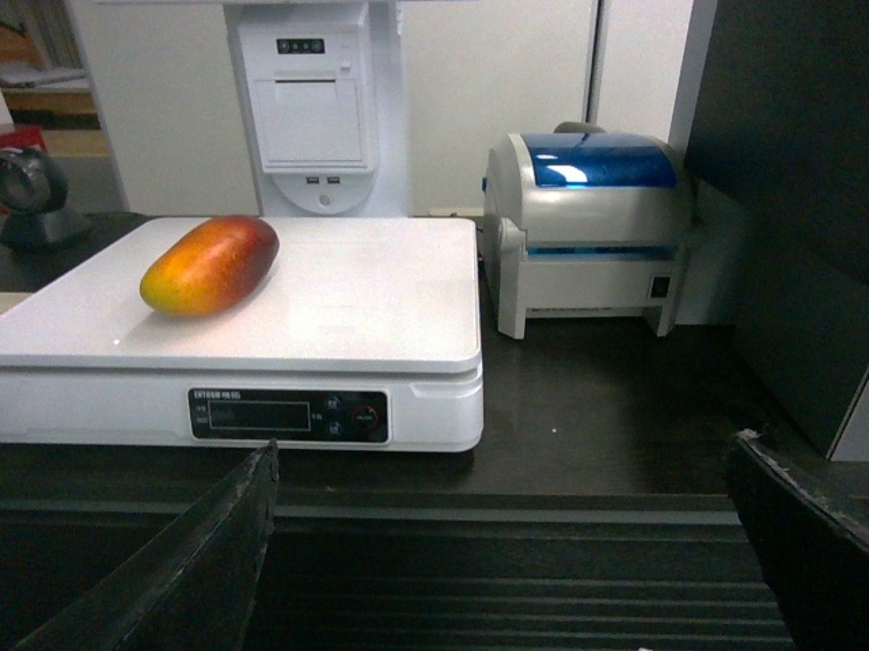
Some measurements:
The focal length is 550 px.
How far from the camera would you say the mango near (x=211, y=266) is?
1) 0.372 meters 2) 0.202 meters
1
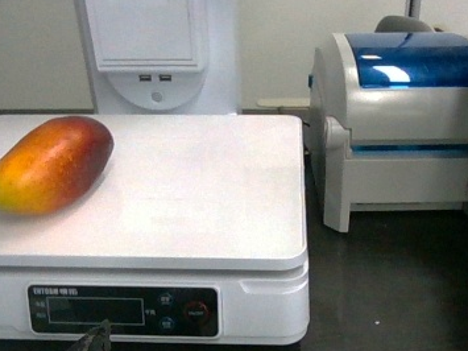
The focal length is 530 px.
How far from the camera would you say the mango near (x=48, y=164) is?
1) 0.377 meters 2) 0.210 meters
1
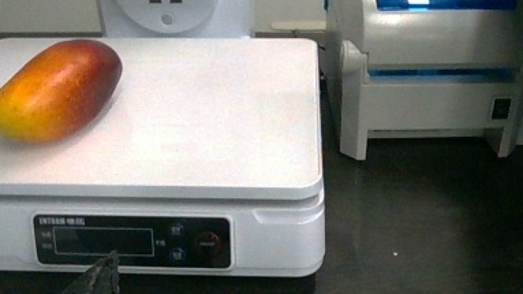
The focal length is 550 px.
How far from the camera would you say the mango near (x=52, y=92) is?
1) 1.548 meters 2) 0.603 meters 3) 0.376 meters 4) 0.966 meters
3
